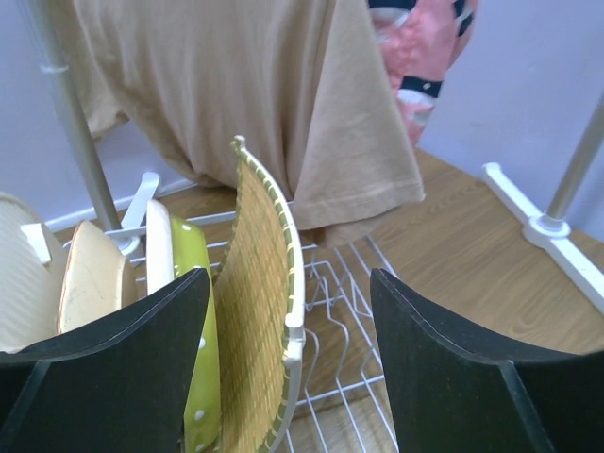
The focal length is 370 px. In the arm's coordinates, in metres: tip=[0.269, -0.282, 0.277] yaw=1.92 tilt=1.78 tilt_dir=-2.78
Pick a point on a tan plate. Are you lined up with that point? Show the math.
Tan plate: at (99, 283)
Going straight down, the gripper lands at: (288, 320)
Error right in the picture ≈ -0.122 m
Error up in the picture ≈ 0.058 m
Picture right, in the arm's axes = (cos(yaw), sin(yaw)) = (cos(1.92), sin(1.92)) = (-0.342, 0.940)
Picture up, in the arm's axes = (-sin(yaw), cos(yaw)) = (-0.940, -0.342)
Move = error right × picture right + error up × picture up = -0.122 × (-0.342, 0.940) + 0.058 × (-0.940, -0.342) = (-0.013, -0.135) m
New position = tip + move = (0.269, -0.282) + (-0.013, -0.135) = (0.256, -0.417) m
Length of the move = √((-0.013)² + (-0.135)²) = 0.136 m
Lined up (within 0.02 m)? 0.136 ≥ 0.02, so no
